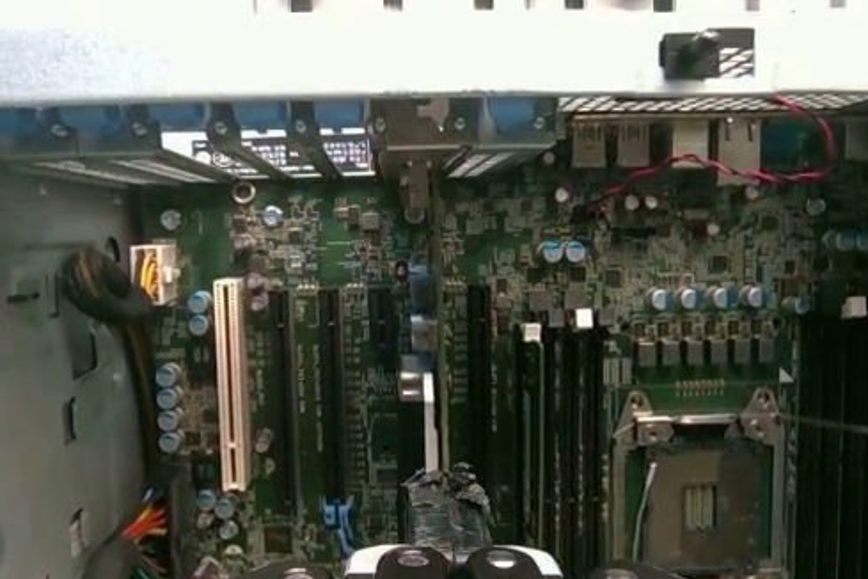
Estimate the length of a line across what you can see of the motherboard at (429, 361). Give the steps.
Physical size ≈ 27.5 cm
Endpoints: (157, 361), (803, 361)
Apparent size = 803 − 157 = 646 px
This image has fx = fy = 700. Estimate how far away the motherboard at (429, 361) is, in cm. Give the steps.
Depth = focal length × physical size ÷ apparent size = 700 × 27.5 ÷ 646 = 29.8 cm
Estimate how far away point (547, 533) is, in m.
0.298
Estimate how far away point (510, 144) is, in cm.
18.2
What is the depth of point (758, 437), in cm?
29.6
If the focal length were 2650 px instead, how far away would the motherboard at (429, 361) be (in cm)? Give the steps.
Depth = focal length × physical size ÷ apparent size = 2650 × 27.5 ÷ 646 = 112.8 cm
